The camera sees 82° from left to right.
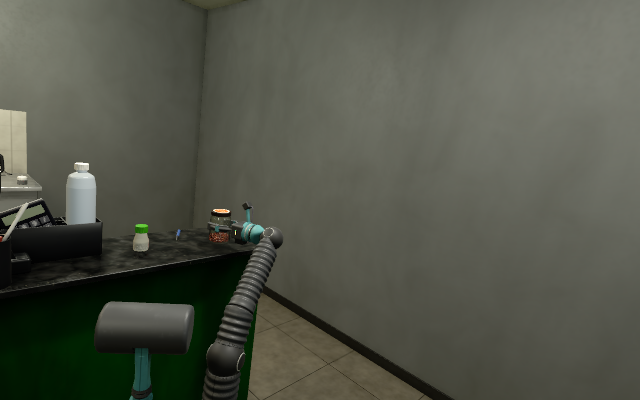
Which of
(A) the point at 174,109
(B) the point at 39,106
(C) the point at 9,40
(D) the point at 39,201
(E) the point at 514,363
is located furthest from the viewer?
(A) the point at 174,109

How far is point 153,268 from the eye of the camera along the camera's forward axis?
110.9 cm

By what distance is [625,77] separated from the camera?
1664mm

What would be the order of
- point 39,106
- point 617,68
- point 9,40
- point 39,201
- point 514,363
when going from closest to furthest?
point 39,201
point 617,68
point 514,363
point 9,40
point 39,106

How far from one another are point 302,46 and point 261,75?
573 millimetres

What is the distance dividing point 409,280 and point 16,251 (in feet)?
6.857

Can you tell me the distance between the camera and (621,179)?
5.537ft

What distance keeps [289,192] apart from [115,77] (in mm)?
2065

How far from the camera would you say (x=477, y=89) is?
211.1 centimetres

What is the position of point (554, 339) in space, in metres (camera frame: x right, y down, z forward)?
(1.216, 0.723, 1.898)

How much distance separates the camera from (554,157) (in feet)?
6.119

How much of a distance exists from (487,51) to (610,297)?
1408 mm

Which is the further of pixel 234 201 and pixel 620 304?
pixel 234 201

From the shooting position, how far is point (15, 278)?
3.036 ft

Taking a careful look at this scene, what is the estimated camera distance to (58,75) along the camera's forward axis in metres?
3.226

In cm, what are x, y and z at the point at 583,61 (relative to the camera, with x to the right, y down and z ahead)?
(127.2, -66.8, 176.7)

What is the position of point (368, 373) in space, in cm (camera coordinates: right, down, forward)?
(33.8, 120.9, 255.1)

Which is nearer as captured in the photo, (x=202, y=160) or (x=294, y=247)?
(x=294, y=247)

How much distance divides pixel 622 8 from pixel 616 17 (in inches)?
1.55

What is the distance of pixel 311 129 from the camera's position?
3.036 metres

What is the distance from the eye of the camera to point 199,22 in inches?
157.97

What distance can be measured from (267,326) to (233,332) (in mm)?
2071

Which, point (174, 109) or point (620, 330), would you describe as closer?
point (620, 330)
